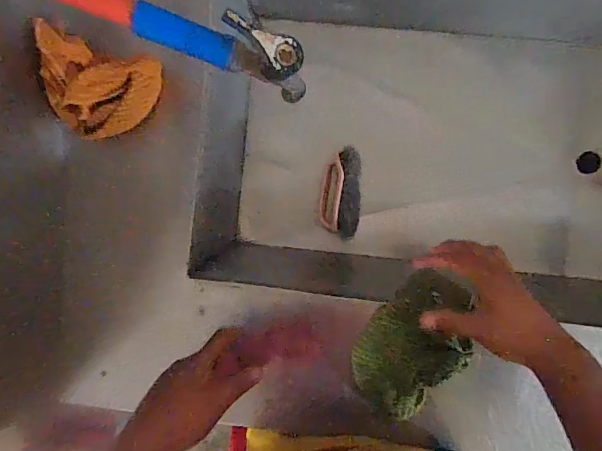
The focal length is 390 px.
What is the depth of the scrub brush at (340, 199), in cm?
68.1
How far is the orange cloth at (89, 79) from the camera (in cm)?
51.2
